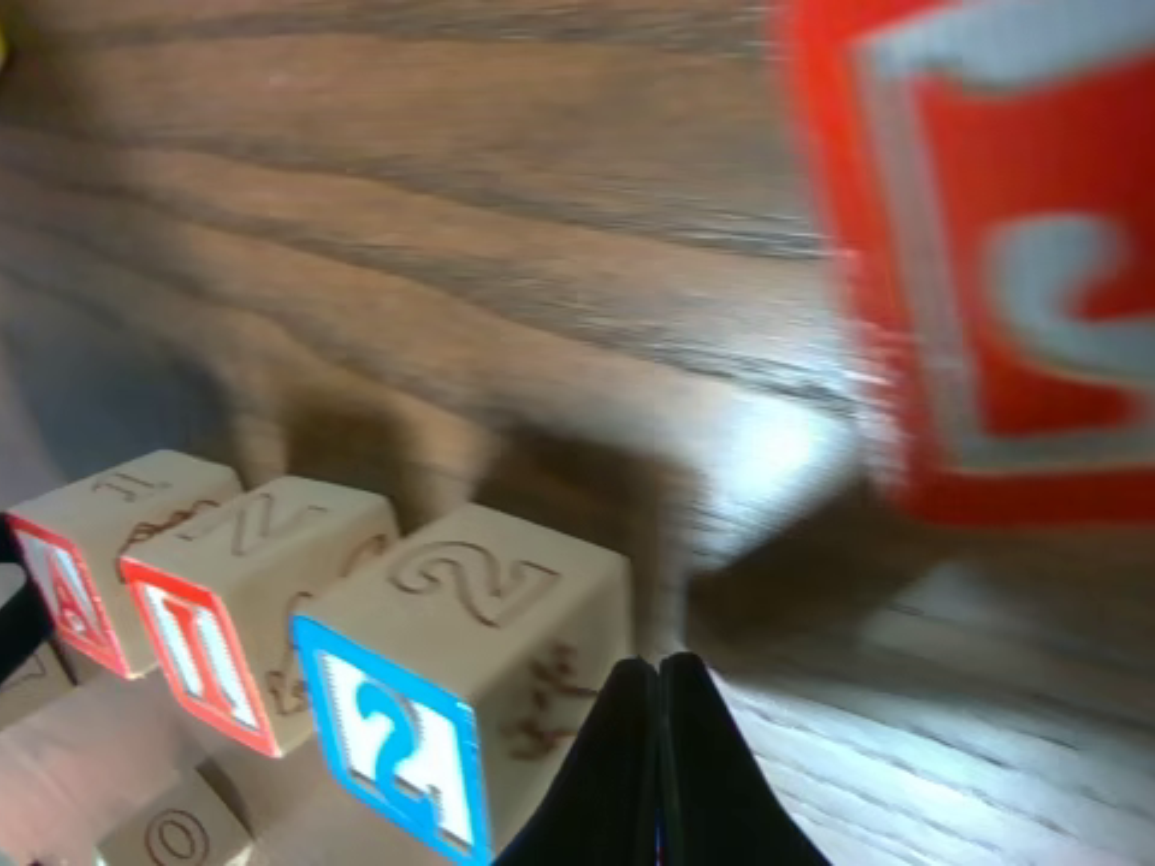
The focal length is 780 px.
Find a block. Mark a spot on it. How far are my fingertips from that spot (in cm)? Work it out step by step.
Where the fingertips would meet: pixel (645, 716), depth ≈ 9.5 cm
Block: pixel (465, 641), depth ≈ 8.7 cm
Forward = object depth - fingertip depth = 8.7 - 9.5 = -0.8 cm
Right of the fingertips ≈ -2.0 cm
Down from the fingertips ≈ -1.1 cm
Distance = sqrt(forward^2 + right^2 + down^2) = sqrt((-0.8)^2 + (-2.0)^2 + (-1.1)^2) = 2.4 cm
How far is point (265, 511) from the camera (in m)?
0.125
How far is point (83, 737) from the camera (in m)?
0.306
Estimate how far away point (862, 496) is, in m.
0.079
